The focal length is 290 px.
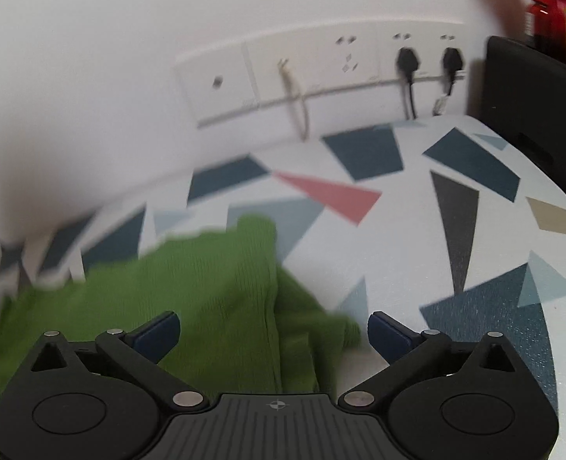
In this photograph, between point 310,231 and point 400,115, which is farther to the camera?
point 400,115

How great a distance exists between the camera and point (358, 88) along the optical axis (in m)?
0.377

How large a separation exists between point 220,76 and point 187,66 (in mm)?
45

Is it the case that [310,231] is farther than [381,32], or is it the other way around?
[381,32]

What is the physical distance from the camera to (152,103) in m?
0.339

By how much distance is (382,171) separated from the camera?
1.052ft

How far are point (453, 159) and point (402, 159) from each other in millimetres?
69

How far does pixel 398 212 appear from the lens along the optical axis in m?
0.271

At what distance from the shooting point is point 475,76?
37.5 centimetres

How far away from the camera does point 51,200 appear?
38.6 cm

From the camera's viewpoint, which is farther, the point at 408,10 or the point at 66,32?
the point at 408,10

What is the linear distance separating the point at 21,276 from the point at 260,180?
424mm

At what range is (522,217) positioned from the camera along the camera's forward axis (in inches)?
9.16

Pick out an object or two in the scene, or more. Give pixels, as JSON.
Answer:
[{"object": "black box", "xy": [537, 101]}]

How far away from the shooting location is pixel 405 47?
33.7 centimetres

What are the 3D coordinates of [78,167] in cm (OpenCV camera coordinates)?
(-31.0, -10.1, 36.6)

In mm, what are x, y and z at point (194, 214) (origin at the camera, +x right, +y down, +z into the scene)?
(-103, -18, 335)

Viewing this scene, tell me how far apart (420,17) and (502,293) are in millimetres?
377
